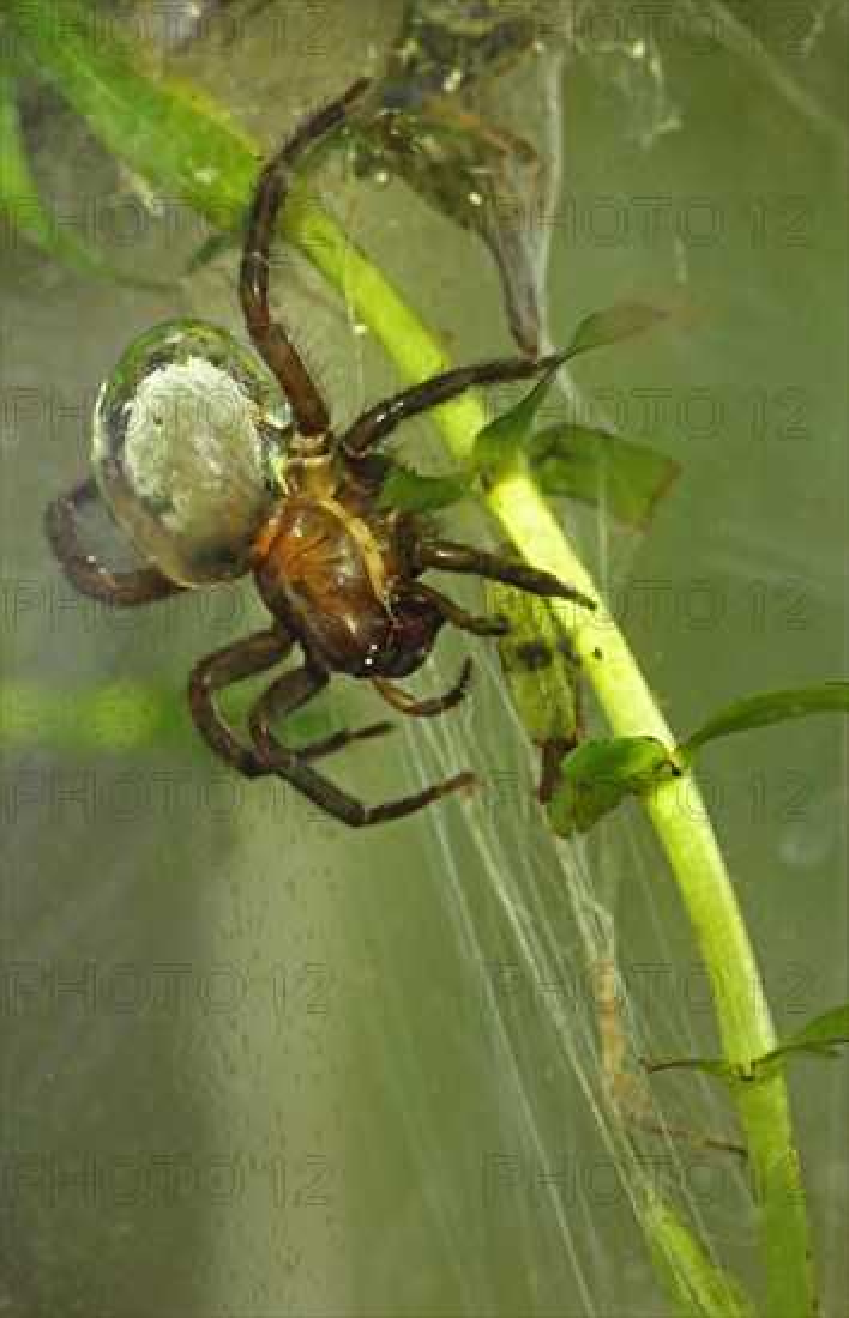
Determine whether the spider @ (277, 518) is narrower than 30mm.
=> Yes.
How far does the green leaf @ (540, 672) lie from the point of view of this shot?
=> 61mm.
